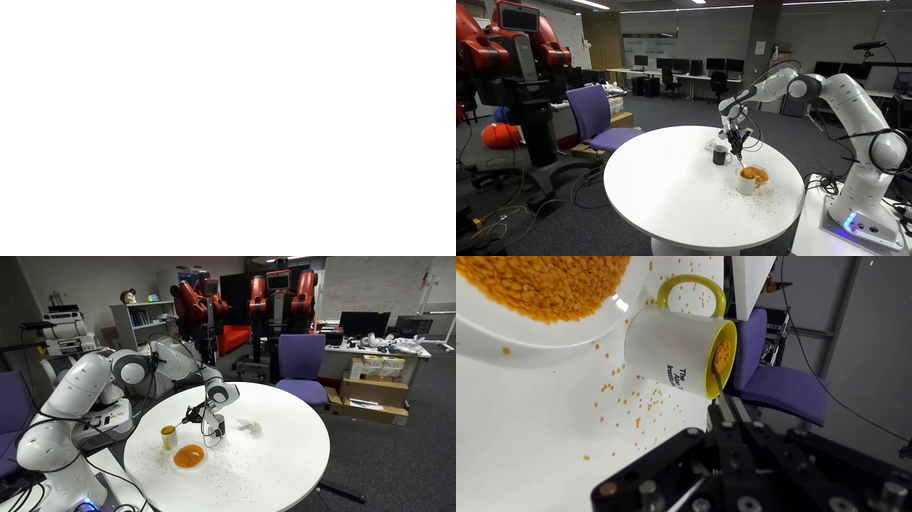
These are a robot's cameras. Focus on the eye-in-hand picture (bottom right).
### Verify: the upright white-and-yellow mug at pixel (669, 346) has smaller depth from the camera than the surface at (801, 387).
Yes.

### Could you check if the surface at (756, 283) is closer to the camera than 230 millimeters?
No.

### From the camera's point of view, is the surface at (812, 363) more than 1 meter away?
Yes.

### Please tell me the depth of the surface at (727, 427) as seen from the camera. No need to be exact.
12 centimeters.

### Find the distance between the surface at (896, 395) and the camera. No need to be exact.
231 centimeters.

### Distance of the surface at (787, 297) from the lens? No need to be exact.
273 centimeters.

